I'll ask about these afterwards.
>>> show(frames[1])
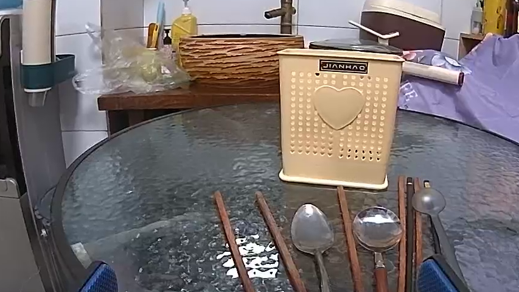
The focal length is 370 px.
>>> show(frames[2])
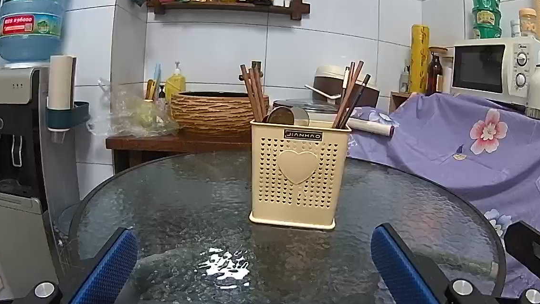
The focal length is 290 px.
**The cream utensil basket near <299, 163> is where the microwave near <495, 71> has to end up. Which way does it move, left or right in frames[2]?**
left

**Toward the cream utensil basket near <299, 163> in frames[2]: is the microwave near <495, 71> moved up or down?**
down

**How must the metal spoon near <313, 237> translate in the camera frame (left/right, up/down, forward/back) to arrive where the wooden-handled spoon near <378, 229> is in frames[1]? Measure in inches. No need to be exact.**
2 to the right / 0 up / 0 forward

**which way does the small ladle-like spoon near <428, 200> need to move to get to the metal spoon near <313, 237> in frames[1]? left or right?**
left

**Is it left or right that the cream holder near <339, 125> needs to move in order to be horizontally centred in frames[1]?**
left

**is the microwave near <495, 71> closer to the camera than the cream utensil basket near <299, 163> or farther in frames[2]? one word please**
farther

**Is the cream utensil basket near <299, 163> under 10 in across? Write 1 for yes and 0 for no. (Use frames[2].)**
1

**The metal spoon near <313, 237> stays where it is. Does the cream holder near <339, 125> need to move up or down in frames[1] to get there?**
down

